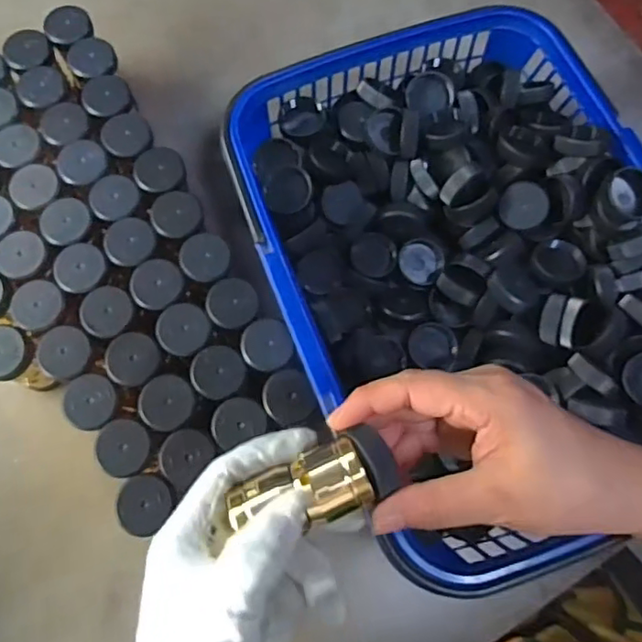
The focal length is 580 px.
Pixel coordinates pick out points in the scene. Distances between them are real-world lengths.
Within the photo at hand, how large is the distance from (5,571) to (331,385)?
10.31 inches

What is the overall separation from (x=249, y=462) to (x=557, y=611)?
0.303m

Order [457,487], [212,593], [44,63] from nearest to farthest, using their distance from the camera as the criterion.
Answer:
[212,593], [457,487], [44,63]

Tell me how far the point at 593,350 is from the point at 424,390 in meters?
0.175

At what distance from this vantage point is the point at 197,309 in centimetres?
37.0

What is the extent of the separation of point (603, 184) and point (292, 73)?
0.224 meters

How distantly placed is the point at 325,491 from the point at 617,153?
1.023ft

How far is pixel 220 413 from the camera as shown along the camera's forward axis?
0.357 meters

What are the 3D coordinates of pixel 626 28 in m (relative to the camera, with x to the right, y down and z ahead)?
(0.285, -0.274, 0.527)

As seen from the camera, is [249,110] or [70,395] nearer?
[70,395]

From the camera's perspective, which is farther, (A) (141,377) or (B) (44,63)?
(B) (44,63)

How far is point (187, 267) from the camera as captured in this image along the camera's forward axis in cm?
37.4

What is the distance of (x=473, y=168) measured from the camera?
398 millimetres

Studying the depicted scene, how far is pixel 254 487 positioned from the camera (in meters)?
0.261

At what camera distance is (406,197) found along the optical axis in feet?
1.373

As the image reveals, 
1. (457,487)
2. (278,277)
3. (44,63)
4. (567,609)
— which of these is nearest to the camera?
(457,487)

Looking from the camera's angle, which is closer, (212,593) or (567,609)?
(212,593)

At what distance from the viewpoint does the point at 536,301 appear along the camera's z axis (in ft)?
1.303

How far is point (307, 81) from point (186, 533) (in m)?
0.307

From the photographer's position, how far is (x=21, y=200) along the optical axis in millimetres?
378

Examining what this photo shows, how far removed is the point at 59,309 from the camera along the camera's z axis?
36.5 cm

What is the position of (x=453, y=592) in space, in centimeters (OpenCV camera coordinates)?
(7.0, 14.3, 32.4)

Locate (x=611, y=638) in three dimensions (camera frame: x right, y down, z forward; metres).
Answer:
(0.202, 0.220, 0.433)
